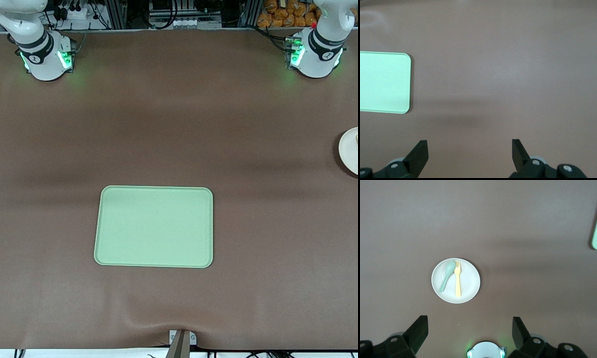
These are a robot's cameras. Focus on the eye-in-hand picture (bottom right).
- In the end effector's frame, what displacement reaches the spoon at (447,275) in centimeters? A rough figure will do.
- 12 cm left / 0 cm up / 43 cm forward.
